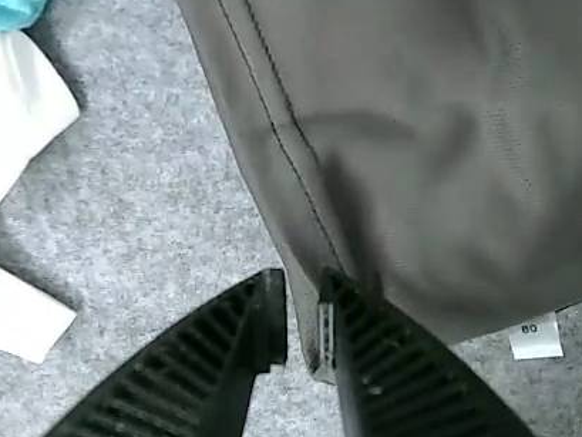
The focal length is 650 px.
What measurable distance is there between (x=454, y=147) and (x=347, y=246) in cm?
4.5

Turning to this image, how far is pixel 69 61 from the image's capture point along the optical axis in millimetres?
188

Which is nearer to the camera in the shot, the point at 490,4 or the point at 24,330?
the point at 490,4

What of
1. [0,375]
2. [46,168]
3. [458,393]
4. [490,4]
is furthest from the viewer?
[0,375]

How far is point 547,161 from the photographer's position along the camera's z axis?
7.69 inches

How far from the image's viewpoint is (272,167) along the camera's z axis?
197mm

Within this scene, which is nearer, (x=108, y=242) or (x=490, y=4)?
(x=490, y=4)

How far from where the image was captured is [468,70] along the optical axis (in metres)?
0.19

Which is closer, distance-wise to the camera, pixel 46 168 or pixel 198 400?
pixel 198 400

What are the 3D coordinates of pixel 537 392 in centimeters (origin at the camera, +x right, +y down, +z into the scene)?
(9.1, 6.4, 24.0)

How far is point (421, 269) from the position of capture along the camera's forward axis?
0.21 m

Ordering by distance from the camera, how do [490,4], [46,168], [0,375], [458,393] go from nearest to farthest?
[458,393] < [490,4] < [46,168] < [0,375]

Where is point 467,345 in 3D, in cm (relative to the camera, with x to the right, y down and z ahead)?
(6.3, 4.5, 23.2)

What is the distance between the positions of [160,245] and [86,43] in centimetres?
6.8

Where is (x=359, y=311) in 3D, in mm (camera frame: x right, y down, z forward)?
(12, 16, 115)

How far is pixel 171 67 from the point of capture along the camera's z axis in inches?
7.41

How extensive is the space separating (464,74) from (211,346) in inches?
4.72

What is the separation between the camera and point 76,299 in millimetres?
226

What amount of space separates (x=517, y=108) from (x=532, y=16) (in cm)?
2.7

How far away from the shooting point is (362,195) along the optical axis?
7.96 inches

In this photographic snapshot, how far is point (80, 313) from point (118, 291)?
0.02m

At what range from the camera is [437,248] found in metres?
0.21

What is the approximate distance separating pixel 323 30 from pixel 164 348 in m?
0.11
